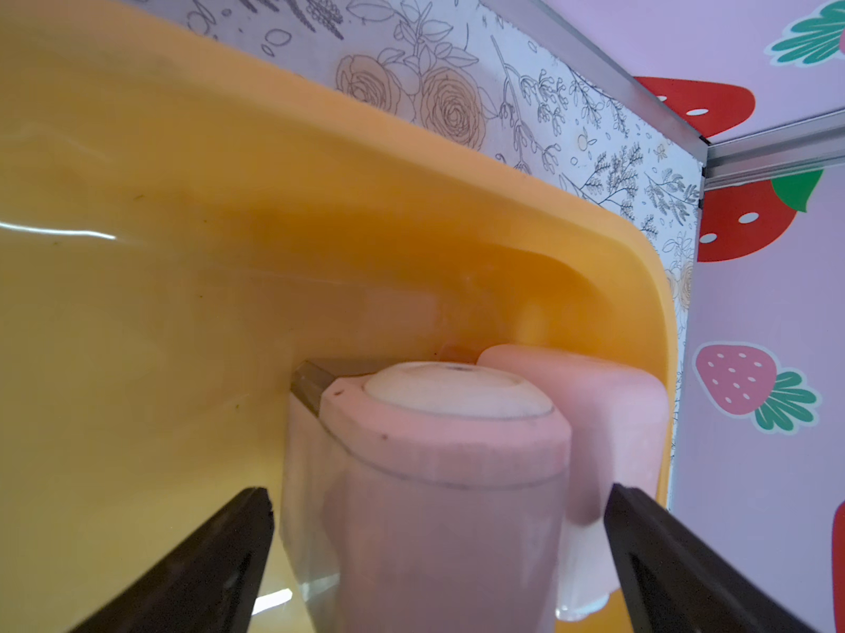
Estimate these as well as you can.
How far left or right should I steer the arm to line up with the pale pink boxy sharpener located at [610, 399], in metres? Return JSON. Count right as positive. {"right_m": 0.050}
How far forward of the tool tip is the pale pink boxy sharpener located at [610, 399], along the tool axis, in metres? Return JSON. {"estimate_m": 0.021}
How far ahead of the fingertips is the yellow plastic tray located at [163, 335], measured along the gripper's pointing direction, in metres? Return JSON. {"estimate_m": 0.030}
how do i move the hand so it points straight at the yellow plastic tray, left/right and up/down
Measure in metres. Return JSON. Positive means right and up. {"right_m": -0.084, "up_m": 0.033}
